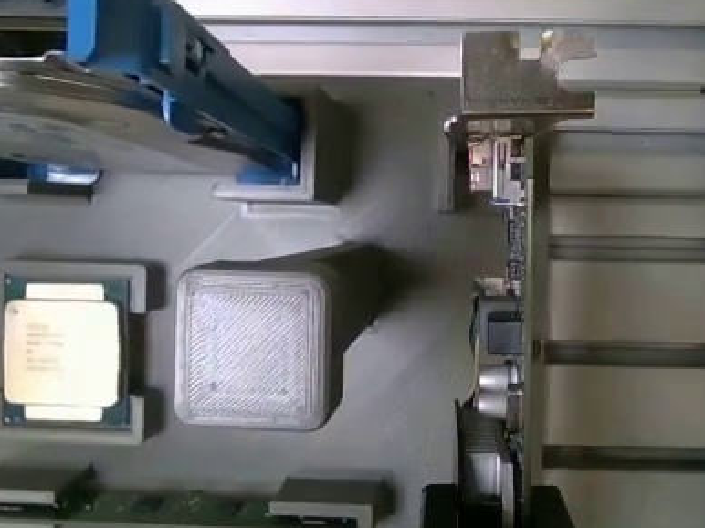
Operator: Estimate the camera's range to the grey tray at pixel [400, 333].
Robot: around 10.3 in
Operator: Which of the square silver chip at pixel [63, 348] or the raised grey block at pixel [256, 348] is the shorter distance from the camera?
Robot: the raised grey block
Operator: Along the viewing direction, how far away is the spot at [0, 39]?
Robot: around 4.6 in
Operator: I need the actual distance from the raised grey block at pixel [256, 348] to the grey tray at pixel [400, 333], not the on-screen one.
Robot: around 5.6 in
Operator: How far off is the spot at [618, 200] from whoever took this picture?
Robot: around 9.9 in
Operator: Is the spot at [357, 391] out past 4 in from the camera?
Robot: yep
Operator: How far from the camera would you say the spot at [548, 466] is?
Robot: around 10.2 in
Operator: please estimate depth for the spot at [696, 388]
Robot: around 9.8 in
